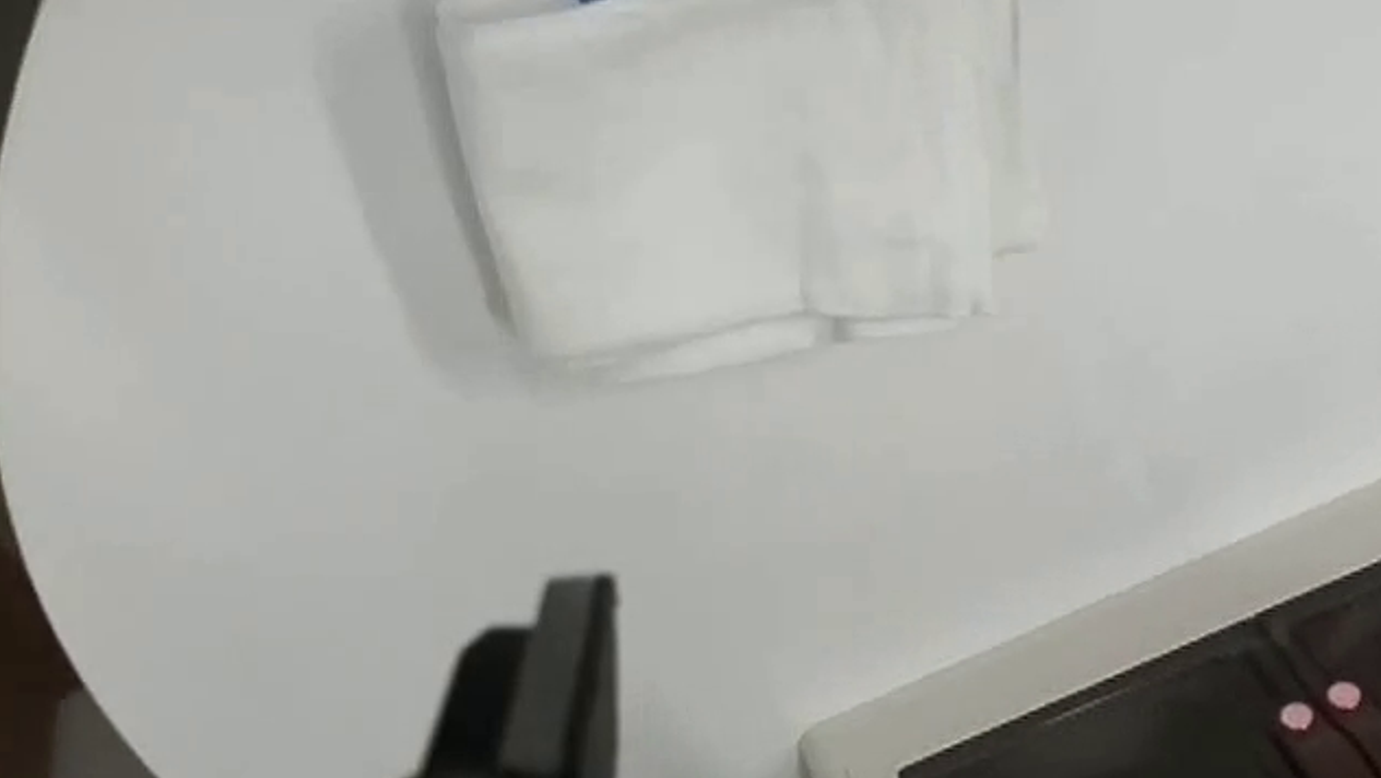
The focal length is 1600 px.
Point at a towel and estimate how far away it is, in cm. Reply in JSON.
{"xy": [733, 64], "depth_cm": 52.4}
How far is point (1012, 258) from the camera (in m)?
0.69
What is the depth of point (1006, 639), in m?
0.85
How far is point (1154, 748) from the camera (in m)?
0.79
